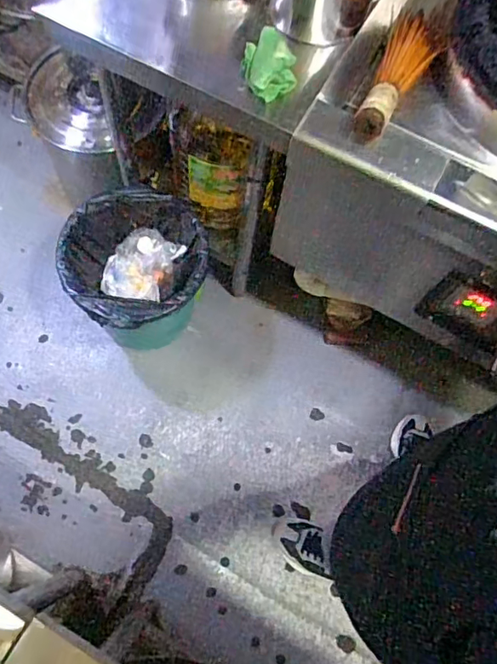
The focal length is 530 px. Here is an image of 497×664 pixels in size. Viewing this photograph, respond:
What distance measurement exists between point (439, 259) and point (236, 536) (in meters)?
0.840

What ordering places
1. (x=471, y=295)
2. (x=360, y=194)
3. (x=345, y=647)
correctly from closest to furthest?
(x=360, y=194), (x=471, y=295), (x=345, y=647)

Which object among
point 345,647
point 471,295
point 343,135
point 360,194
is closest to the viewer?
point 343,135

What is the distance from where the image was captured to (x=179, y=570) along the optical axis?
1.274 m

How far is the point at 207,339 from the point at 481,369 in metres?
0.718

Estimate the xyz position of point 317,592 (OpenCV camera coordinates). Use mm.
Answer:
(167, 654, 1298)

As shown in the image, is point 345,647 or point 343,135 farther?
point 345,647

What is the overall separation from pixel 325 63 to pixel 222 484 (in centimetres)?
99.3

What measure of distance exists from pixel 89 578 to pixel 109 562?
5.9 centimetres

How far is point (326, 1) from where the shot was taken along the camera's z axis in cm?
82.6

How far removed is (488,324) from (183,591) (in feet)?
3.015

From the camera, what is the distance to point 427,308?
1087 mm

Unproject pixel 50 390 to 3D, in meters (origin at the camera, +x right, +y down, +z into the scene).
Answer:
(-0.553, 0.167, 1.422)

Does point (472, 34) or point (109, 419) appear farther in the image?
point (109, 419)

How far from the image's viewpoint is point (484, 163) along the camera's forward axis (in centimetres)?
90.1

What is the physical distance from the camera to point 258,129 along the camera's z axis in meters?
0.853

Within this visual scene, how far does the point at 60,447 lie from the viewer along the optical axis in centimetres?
135.7

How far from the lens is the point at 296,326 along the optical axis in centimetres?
152.6

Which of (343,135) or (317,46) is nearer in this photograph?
(343,135)

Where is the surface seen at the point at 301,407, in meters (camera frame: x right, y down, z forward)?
(0.142, 0.215, 1.462)

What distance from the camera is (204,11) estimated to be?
2.976ft

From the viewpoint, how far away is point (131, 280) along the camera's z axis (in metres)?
1.405

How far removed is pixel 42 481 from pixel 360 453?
0.838 metres
